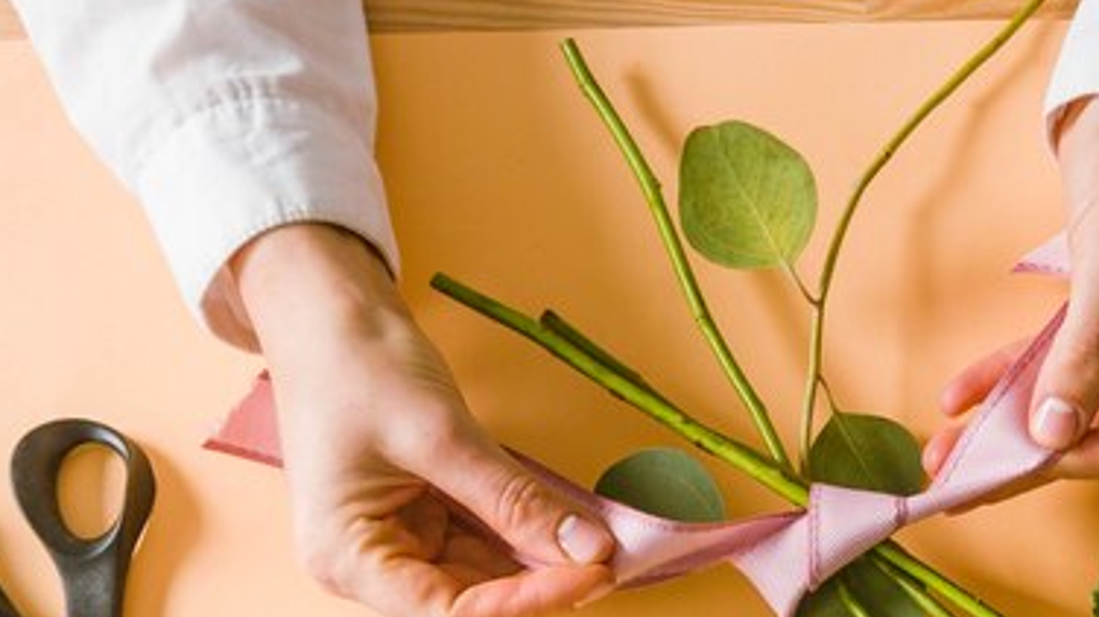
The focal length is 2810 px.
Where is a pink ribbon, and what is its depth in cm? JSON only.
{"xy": [770, 533], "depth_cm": 88.1}
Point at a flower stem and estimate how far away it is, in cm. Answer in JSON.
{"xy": [676, 252], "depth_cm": 92.3}
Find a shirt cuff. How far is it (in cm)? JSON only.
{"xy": [255, 191], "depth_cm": 89.6}
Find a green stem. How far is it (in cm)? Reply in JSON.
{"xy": [740, 457], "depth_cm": 90.5}
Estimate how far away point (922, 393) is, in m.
0.93
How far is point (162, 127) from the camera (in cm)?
90.4
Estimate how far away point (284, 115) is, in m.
0.90
